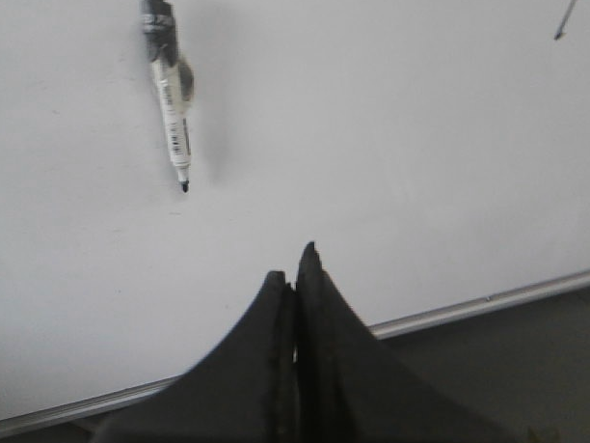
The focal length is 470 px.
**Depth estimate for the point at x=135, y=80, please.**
~13.2 in

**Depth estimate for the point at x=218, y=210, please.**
~15.2 in

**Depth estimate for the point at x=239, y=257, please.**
~16.0 in

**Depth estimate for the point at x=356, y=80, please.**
~14.2 in

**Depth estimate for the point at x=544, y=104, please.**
~15.5 in

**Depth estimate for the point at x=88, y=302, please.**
~15.8 in

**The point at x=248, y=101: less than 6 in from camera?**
nope

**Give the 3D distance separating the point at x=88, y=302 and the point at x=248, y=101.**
~8.4 in

